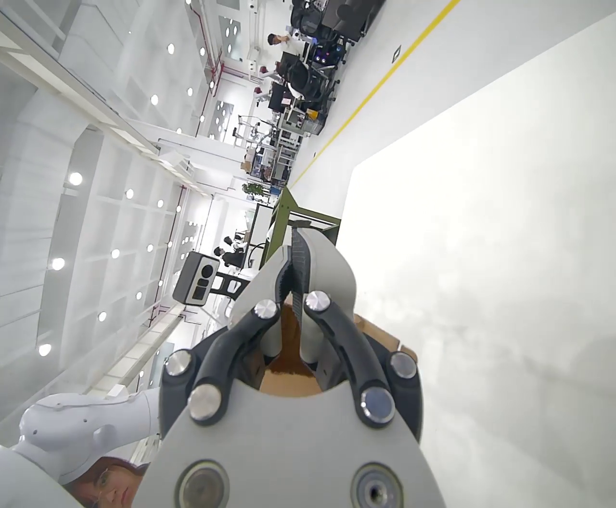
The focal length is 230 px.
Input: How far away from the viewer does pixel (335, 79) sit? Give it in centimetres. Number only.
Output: 351.5
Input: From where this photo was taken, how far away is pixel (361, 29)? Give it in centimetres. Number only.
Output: 258.3
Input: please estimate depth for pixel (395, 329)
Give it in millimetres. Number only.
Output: 384
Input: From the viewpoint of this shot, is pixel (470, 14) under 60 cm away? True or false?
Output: false
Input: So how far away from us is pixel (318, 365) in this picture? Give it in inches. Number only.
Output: 3.5
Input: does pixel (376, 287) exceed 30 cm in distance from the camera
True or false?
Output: true
